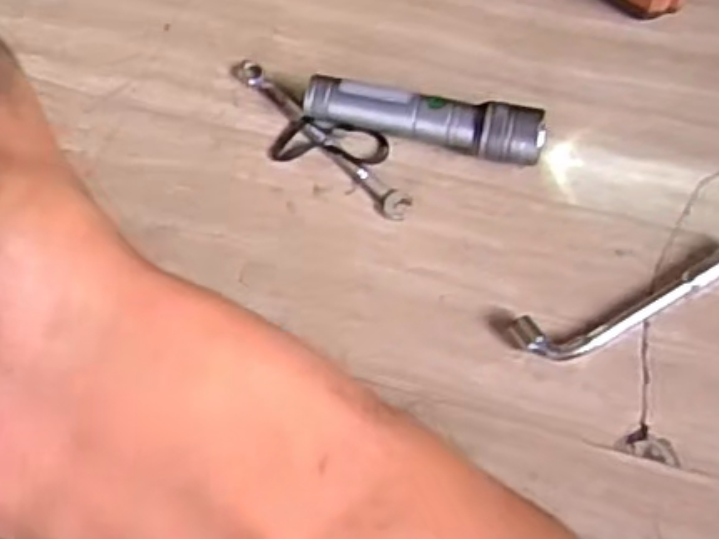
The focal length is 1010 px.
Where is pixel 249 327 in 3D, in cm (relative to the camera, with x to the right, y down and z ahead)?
(-2.0, 1.0, 18.1)

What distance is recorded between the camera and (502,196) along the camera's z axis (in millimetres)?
627

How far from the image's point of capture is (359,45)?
2.163 ft

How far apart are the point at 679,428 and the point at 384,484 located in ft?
1.381

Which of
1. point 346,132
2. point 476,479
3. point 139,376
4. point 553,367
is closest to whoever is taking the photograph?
point 139,376

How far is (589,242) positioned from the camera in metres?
0.605

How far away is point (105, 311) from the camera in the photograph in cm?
16.9

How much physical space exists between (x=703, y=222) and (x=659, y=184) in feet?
0.113

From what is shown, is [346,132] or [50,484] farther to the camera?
[346,132]

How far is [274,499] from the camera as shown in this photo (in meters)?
0.176

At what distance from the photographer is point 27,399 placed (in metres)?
0.168

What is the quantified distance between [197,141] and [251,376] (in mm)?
493

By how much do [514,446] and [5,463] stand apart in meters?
0.436

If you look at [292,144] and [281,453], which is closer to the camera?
[281,453]

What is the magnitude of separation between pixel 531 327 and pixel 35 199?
0.439 m

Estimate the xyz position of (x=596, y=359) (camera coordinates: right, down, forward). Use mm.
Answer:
(132, 50, 576)

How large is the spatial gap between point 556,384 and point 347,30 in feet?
0.882

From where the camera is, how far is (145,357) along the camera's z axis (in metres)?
0.171

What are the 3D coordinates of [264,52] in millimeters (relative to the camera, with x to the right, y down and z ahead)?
(-64, -145, 671)

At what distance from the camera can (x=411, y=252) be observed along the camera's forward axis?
0.610 m

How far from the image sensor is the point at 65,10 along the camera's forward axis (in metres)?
0.723

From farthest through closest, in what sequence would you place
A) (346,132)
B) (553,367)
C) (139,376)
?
(346,132), (553,367), (139,376)
